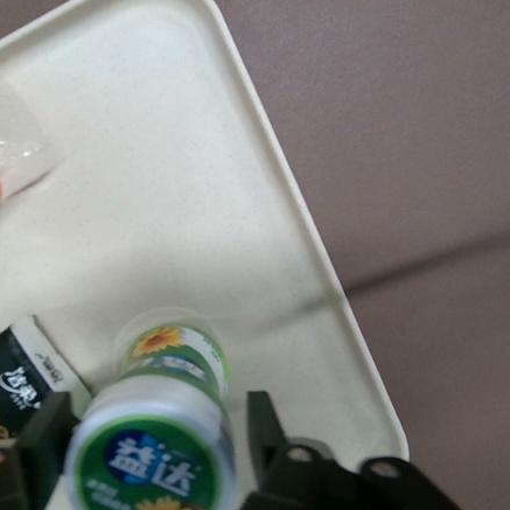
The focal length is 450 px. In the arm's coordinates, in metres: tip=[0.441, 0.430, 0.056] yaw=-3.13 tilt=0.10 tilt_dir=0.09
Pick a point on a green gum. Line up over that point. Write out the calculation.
Green gum: pixel (153, 463)
Spot straight below the gripper: (162, 407)
Gap right in the picture ≈ 0.000 m
Gap up in the picture ≈ -0.008 m
Picture right, in the arm's axes = (cos(yaw), sin(yaw)) = (cos(-3.13), sin(-3.13)) = (-1.000, -0.012)
Picture up, in the arm's axes = (-sin(yaw), cos(yaw)) = (0.012, -1.000)
Move = gap right × picture right + gap up × picture up = 0.000 × (-1.000, -0.012) + (-0.008) × (0.012, -1.000) = (0.000, 0.008) m
New position = tip + move = (0.441, 0.430) + (0.000, 0.008) = (0.441, 0.438) m
Distance to move = √(0.000² + 0.008²) = 0.008 m
Lined up already (within 0.02 m)? 0.008 < 0.02, so yes
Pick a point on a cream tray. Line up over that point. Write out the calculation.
Cream tray: pixel (197, 182)
Spot straight below the gripper: (162, 407)
Gap right in the picture ≈ 0.008 m
Gap up in the picture ≈ 0.077 m
Picture right, in the arm's axes = (cos(yaw), sin(yaw)) = (cos(-3.13), sin(-3.13)) = (-1.000, -0.012)
Picture up, in the arm's axes = (-sin(yaw), cos(yaw)) = (0.012, -1.000)
Move = gap right × picture right + gap up × picture up = 0.008 × (-1.000, -0.012) + 0.077 × (0.012, -1.000) = (-0.007, -0.077) m
New position = tip + move = (0.441, 0.430) + (-0.007, -0.077) = (0.434, 0.353) m
Distance to move = √((-0.007)² + (-0.077)²) = 0.077 m
Lined up already (within 0.02 m)? 0.077 ≥ 0.02, so no
